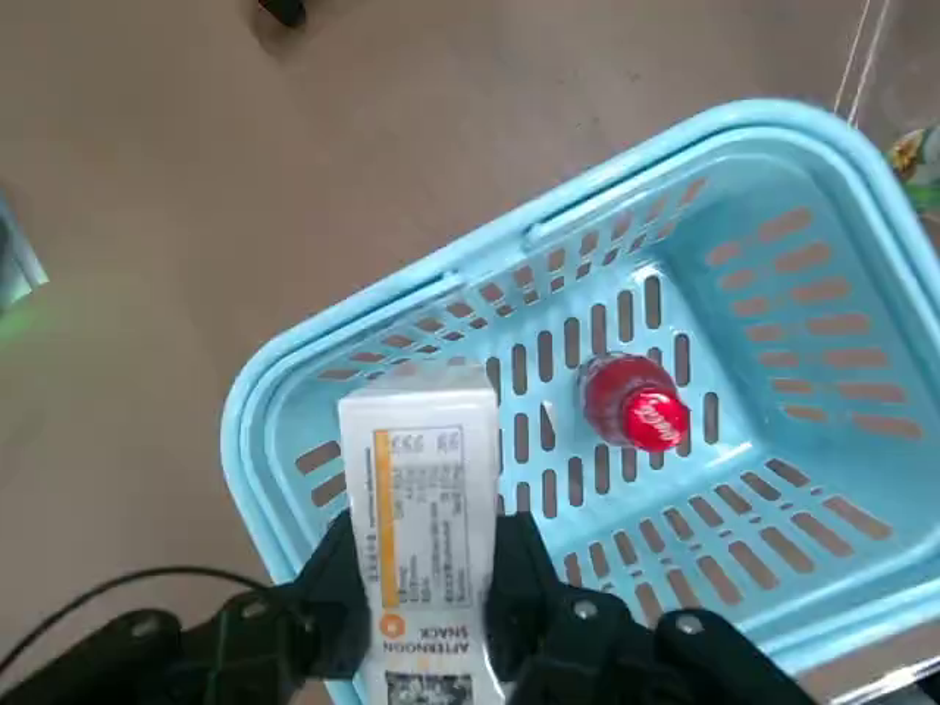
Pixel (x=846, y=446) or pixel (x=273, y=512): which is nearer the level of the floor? pixel (x=846, y=446)
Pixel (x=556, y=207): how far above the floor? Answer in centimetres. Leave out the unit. 18.3
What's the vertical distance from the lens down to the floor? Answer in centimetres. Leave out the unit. 43.4
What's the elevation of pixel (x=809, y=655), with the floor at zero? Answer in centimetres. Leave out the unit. 18.6
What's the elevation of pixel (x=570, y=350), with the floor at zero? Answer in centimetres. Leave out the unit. 0.0
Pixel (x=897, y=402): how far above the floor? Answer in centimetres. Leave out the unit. 14.6
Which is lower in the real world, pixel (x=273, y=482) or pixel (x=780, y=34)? pixel (x=780, y=34)
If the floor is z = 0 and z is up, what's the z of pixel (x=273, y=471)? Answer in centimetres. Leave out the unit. 16.8
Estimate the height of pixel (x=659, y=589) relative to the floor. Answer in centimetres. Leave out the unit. 11.5
